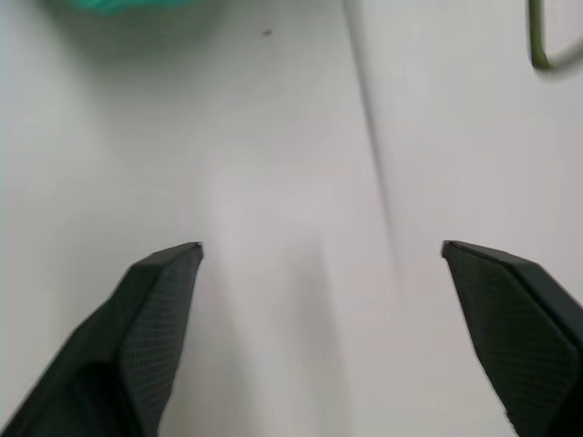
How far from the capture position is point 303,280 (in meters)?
0.171

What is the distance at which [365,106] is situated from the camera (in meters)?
0.195

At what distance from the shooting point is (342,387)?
178 mm

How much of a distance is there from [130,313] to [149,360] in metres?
0.010

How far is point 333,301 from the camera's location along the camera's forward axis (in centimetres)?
17.7

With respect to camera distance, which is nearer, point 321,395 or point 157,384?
point 157,384

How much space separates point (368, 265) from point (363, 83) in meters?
0.099

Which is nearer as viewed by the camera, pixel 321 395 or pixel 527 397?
pixel 527 397

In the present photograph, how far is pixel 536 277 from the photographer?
0.070 meters

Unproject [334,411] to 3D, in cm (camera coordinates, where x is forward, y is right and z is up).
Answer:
(17.4, 2.3, -9.4)

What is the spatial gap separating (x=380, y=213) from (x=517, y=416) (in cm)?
13.2

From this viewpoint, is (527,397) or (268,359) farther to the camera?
(268,359)

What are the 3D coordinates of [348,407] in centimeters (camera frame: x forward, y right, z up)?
(17.9, 3.0, -9.5)

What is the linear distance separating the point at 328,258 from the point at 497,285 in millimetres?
104

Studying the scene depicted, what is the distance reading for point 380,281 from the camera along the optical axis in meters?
0.193

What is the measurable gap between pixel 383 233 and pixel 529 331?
130 mm

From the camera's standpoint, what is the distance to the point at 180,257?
84 mm

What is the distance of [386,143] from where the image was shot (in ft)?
0.655

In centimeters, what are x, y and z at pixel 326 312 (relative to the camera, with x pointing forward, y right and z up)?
(17.4, 1.9, -4.6)

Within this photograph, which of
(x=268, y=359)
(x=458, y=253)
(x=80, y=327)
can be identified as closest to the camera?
(x=80, y=327)

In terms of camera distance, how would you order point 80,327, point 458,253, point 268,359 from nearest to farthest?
point 80,327, point 458,253, point 268,359

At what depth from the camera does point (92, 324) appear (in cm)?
6.1
